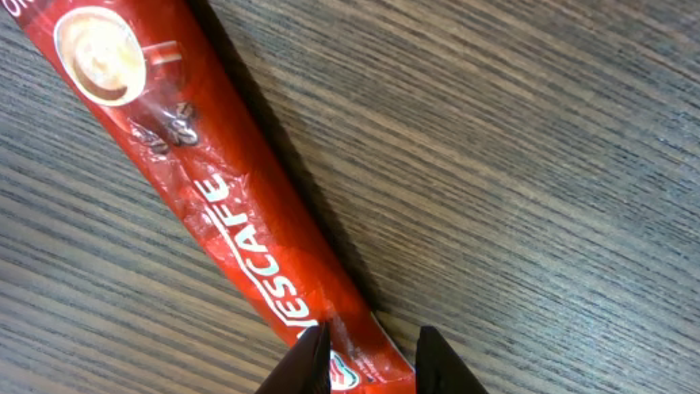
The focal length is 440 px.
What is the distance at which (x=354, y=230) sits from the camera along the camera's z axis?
9.8 centimetres

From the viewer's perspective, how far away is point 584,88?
2.85 inches

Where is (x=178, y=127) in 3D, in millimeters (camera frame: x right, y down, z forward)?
(-30, -12, 79)

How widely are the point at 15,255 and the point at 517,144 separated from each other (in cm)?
13.6

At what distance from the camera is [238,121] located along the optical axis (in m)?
0.08

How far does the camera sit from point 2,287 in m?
0.14

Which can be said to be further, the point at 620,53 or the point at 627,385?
the point at 627,385

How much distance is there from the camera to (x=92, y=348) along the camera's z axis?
14.4 centimetres

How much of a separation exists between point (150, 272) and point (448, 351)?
82 millimetres

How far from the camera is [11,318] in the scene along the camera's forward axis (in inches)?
5.70

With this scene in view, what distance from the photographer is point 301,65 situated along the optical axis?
0.08 meters

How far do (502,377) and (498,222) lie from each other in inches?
1.92

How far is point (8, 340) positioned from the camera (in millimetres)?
152

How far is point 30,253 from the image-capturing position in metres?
0.13

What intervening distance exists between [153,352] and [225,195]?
0.266ft

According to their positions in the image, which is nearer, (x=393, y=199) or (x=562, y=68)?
(x=562, y=68)

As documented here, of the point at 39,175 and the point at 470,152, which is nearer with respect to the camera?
the point at 470,152

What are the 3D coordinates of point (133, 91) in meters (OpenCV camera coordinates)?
(-0.037, -0.018, 0.077)

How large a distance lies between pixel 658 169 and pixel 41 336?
6.99 inches

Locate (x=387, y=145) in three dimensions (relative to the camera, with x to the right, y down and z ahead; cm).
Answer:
(0.8, -1.0, 8.6)
